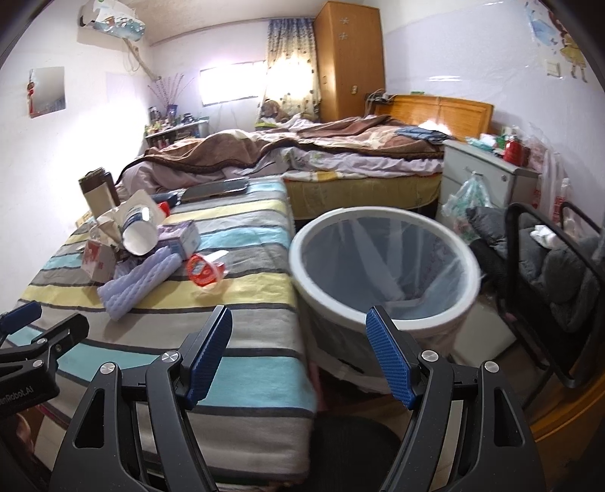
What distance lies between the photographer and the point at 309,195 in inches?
35.56

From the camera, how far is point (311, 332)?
250mm

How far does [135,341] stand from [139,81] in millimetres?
3053

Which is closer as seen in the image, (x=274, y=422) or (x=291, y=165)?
(x=274, y=422)

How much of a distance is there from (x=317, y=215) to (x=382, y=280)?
1.911ft

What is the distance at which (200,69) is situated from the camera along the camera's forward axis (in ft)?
6.768

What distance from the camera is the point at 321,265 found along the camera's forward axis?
0.333m

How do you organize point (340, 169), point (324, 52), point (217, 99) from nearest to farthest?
point (340, 169) < point (324, 52) < point (217, 99)

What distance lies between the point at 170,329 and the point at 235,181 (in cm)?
40.5

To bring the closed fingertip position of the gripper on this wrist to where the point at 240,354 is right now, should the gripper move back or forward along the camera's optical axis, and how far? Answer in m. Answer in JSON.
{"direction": "forward", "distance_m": 0.041}

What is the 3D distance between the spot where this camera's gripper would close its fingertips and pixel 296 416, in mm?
76

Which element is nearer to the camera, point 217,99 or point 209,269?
point 209,269

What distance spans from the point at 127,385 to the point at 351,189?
0.941 meters

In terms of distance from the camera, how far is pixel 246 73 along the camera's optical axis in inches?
86.89

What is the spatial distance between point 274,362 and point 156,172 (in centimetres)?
96.6

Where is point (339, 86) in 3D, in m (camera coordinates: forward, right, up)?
(1.832, 0.418, 1.604)

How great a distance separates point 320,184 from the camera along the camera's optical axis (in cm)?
88.6

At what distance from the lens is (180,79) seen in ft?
6.774

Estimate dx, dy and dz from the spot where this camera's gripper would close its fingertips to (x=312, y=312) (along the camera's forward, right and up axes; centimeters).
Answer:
(9.9, 1.5, -2.5)

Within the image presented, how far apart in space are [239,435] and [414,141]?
1219 mm

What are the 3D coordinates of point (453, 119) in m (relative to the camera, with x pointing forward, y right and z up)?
(1.023, 0.965, 0.809)

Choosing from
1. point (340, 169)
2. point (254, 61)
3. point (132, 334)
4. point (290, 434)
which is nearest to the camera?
point (290, 434)

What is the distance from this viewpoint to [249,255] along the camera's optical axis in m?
0.281

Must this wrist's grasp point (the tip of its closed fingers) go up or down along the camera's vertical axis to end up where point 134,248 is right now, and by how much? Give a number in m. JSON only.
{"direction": "up", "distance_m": 0.040}

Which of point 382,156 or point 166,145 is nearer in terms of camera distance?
point 382,156

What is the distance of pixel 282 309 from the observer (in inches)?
8.37

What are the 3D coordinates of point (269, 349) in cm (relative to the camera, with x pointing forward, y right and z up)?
(17.5, -2.2, -7.9)
